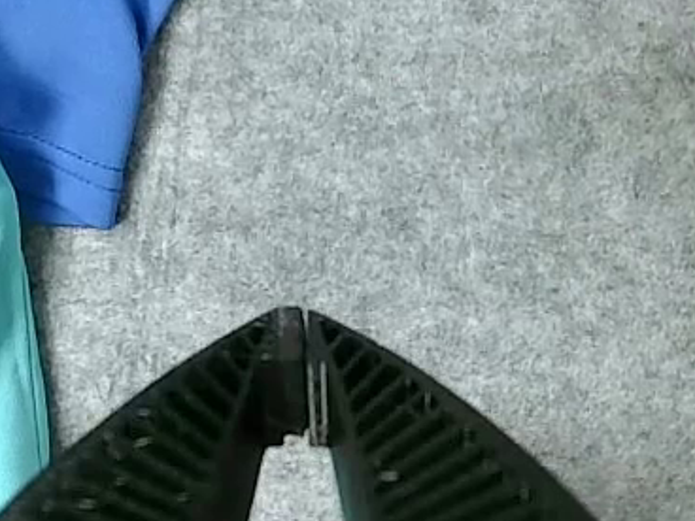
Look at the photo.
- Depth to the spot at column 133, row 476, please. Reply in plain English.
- Its depth is about 96 mm.
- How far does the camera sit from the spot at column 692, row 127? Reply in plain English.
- Around 257 mm.
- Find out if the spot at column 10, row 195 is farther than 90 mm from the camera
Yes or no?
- Yes
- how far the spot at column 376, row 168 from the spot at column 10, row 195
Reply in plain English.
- About 105 mm.
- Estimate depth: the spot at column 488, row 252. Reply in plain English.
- It's about 263 mm away.
